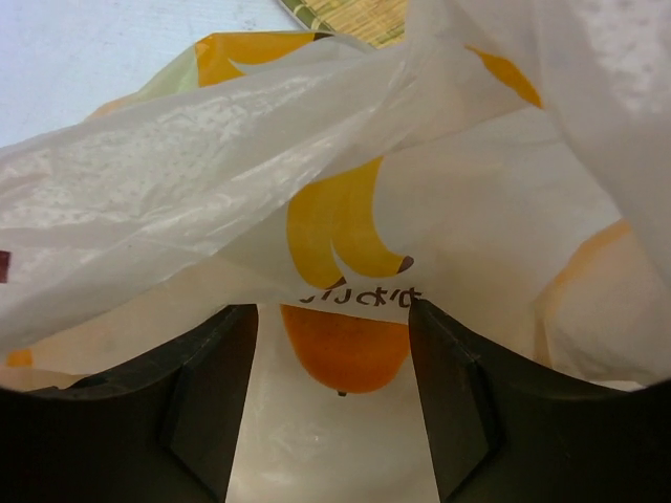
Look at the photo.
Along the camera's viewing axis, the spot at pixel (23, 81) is 0.227 m out.
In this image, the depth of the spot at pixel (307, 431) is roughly 0.190 m.
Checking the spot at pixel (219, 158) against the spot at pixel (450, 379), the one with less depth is the spot at pixel (450, 379).
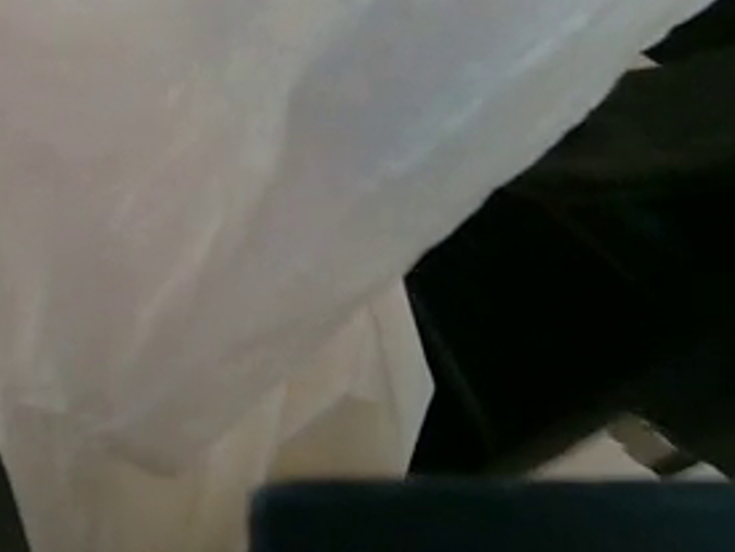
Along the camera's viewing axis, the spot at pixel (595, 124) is 0.102 m out.
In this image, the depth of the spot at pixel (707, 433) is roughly 0.103 m.
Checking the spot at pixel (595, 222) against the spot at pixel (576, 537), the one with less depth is the spot at pixel (576, 537).
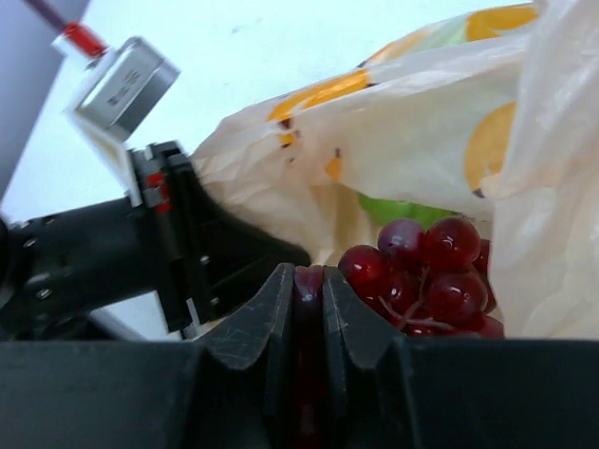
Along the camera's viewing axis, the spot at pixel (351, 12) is 0.373 m out.
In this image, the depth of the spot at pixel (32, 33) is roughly 0.579 m.
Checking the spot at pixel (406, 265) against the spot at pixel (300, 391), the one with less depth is the spot at pixel (300, 391).
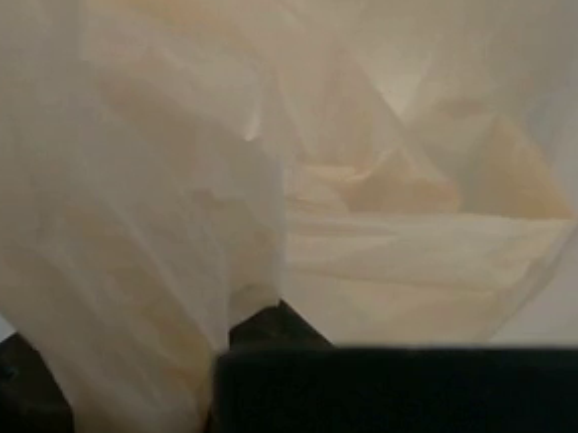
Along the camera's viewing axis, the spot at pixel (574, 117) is 0.335 m out.
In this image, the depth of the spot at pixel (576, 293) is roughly 0.325 m.
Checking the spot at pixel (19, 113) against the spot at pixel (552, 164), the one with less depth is the spot at pixel (19, 113).
